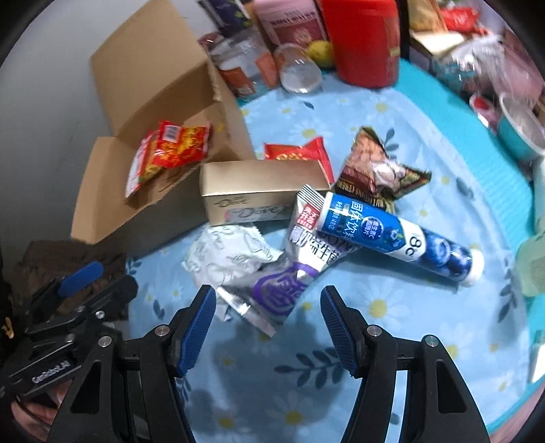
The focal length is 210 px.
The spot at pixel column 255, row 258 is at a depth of sixteen centimetres.
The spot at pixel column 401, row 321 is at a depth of fourteen centimetres.
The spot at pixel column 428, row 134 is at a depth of sixteen centimetres.
